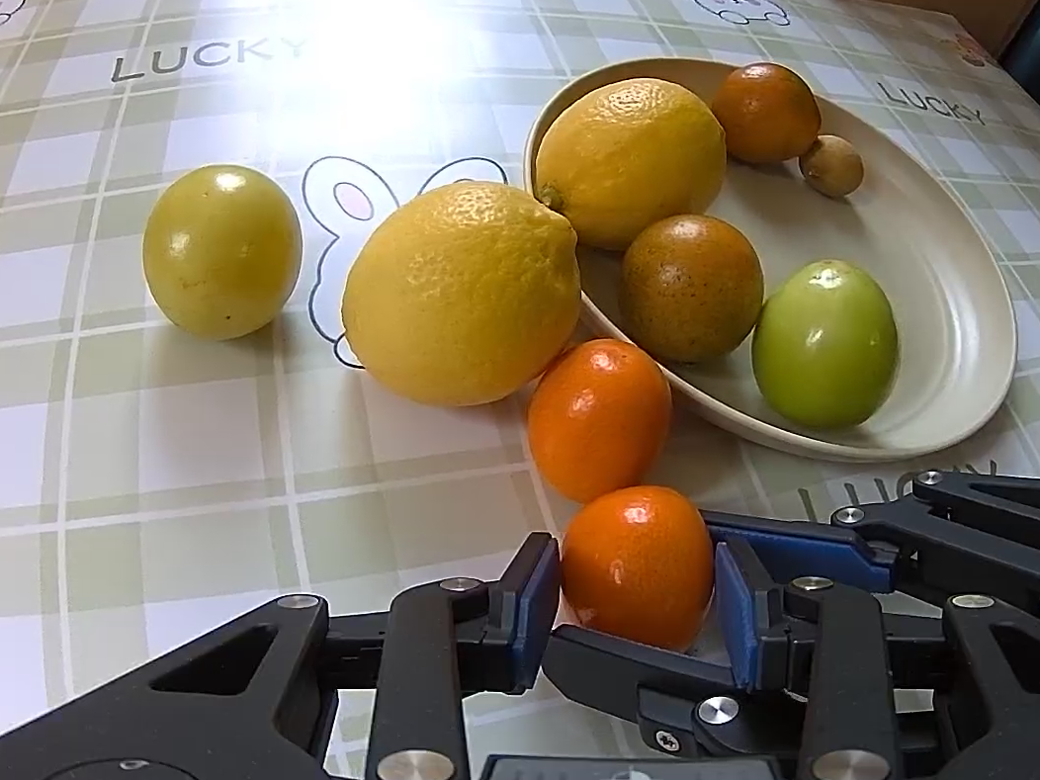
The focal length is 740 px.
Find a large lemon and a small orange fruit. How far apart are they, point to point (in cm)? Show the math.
Large lemon: pixel (461, 294), depth: about 16.0 cm
Small orange fruit: pixel (639, 565), depth: about 14.6 cm
Difference in the image plane: about 6.9 cm
Depth difference = 16.0 - 14.6 = 1.4 cm
Total distance = sqrt(difference in the image plane^2 + depth difference^2) = sqrt(6.9^2 + 1.4^2) = 7.0 cm
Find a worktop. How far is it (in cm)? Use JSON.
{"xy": [55, 402], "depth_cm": 15.9}
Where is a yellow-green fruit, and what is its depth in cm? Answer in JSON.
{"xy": [220, 251], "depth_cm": 16.2}
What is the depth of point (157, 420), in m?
0.168
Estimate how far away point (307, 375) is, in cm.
19.1
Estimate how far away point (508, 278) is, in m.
0.162
